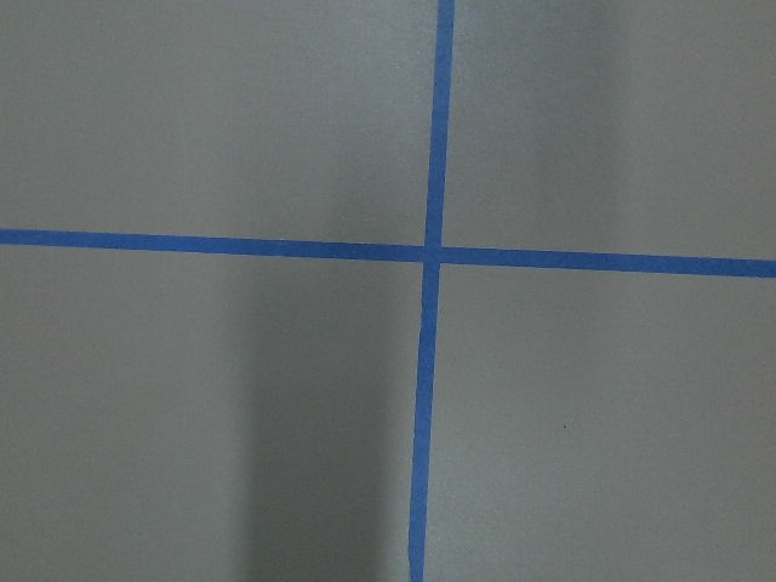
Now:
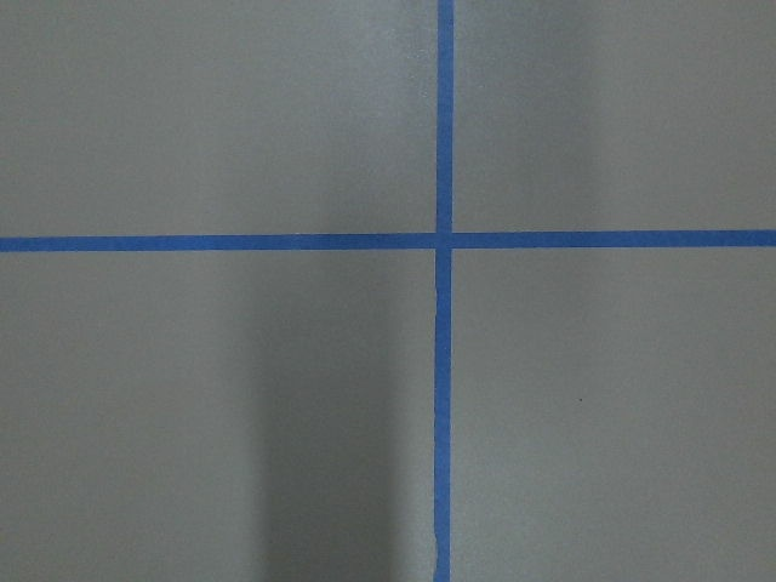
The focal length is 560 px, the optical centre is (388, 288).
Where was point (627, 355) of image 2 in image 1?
[617, 384]
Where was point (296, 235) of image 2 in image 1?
[280, 242]
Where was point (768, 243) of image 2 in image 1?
[771, 273]
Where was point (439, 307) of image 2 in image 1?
[424, 323]
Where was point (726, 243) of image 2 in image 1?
[728, 271]
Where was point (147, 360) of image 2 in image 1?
[123, 363]
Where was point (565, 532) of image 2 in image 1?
[543, 562]
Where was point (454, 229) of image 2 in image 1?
[443, 243]
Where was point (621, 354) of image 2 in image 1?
[610, 382]
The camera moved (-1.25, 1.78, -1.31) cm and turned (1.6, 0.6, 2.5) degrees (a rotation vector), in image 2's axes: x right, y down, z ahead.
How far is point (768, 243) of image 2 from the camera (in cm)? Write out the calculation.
Same point in image 1: (771, 273)
Lens distortion: small
Corrected for the turn = (771, 273) rotated by (-1.6, -0.6, -2.5) degrees = (761, 272)
Disparity in y = 272 − 243 = 29 px
Pixels from centre = 272 − 288 = -16 px
Depth = (focal length × move down − pixels from centre × move ahead) ÷ disparity = (560 × 1.78 − (-16) × (-1.31)) ÷ 29 = (996.8 − 20.96) ÷ 29 = 975.84 ÷ 29 = 33.6 cm
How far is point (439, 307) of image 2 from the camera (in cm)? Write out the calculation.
Same point in image 1: (424, 323)
Lens distortion: small
Corrected for the turn = (424, 323) rotated by (-1.6, -0.6, -2.5) degrees = (420, 337)
Disparity in y = 337 − 307 = 30 px
Pixels from centre = 337 − 288 = 49 px
Depth = (focal length × move down − pixels from centre × move ahead) ÷ disparity = (560 × 1.78 − 49 × (-1.31)) ÷ 30 = (996.8 − (-64.19)) ÷ 30 = 1060.99 ÷ 30 = 35.4 cm
